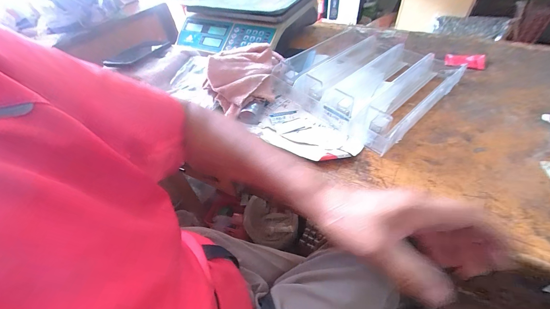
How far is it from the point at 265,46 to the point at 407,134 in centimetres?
32.1

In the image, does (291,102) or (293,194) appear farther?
(291,102)

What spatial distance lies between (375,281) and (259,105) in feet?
1.235

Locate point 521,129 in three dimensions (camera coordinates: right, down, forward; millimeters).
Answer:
(418, -43, 395)

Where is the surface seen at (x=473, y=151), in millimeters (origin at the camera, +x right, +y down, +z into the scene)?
(313, -5, 369)

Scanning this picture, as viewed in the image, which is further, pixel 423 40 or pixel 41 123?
pixel 423 40

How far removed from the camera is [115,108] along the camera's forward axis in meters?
0.203

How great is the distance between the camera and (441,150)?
1.227 feet

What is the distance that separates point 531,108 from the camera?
1.400 feet

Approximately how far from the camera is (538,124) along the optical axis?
400 mm

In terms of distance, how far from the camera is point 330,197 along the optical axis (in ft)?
0.704

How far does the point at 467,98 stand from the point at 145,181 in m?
0.573

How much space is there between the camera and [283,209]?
94.7 cm

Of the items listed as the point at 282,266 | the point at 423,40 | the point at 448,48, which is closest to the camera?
the point at 282,266

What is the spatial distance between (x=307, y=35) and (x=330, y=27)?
88 mm

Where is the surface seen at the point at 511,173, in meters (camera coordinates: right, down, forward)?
(0.341, 0.027, 0.336)

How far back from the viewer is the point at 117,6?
24.01 inches

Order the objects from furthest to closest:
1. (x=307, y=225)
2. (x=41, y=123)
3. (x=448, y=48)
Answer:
1. (x=307, y=225)
2. (x=448, y=48)
3. (x=41, y=123)

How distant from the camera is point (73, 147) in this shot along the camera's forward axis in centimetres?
15.6

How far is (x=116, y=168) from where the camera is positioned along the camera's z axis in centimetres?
18.0

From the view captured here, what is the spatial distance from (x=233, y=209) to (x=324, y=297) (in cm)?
75.4

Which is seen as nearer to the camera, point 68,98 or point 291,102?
point 68,98

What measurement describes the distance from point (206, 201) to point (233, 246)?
0.676 metres
